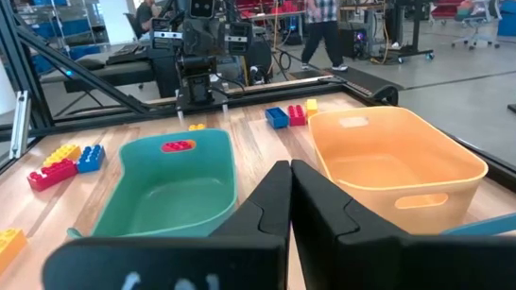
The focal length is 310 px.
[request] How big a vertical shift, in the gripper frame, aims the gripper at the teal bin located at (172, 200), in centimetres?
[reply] down: 18.8 centimeters
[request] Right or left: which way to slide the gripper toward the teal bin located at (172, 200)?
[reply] left
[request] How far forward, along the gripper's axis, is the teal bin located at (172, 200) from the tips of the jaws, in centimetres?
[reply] 24.7 centimeters
